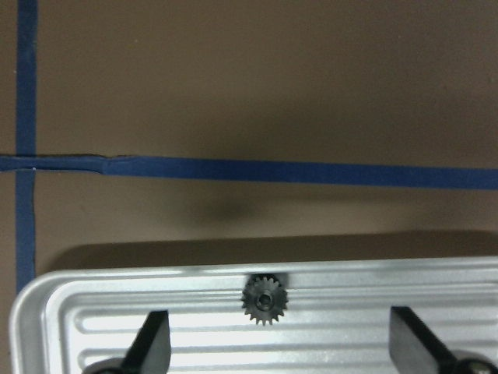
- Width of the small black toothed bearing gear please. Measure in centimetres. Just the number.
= 2.0
